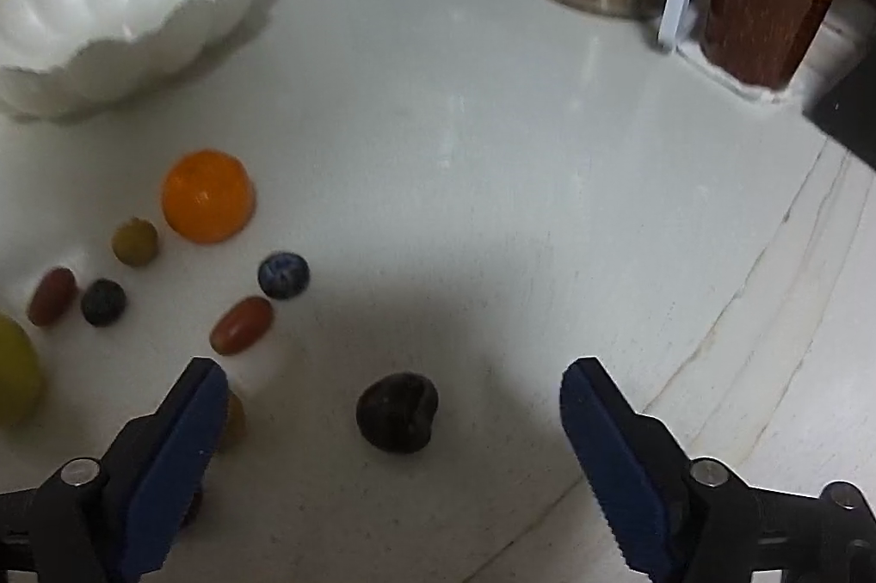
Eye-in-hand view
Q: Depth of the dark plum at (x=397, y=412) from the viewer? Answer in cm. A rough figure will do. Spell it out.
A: seventeen centimetres
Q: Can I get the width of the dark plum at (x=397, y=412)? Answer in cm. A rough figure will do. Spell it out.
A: three centimetres
